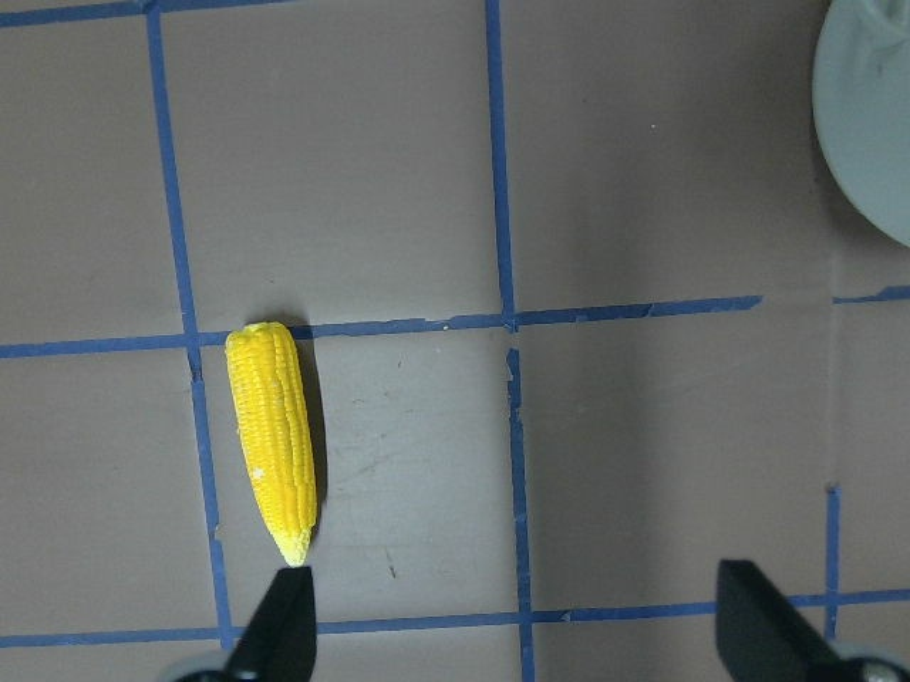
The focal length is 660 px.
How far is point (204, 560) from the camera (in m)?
0.53
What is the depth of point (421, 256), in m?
0.49
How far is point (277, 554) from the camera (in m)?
0.53
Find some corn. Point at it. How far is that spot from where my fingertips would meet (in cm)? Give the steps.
Where the fingertips would meet: pixel (510, 579), depth ≈ 16.0 cm
Corn: pixel (263, 368), depth ≈ 46.4 cm
Ahead = object depth − fingertip depth = 46.4 − 16.0 = 30.4 cm
Right of the fingertips ≈ -15.0 cm
Down from the fingertips ≈ -4.0 cm
Straight-line distance = √(ahead² + right² + down²) = √(30.4² + (-15.0)² + (-4.0)²) = 34.1 cm
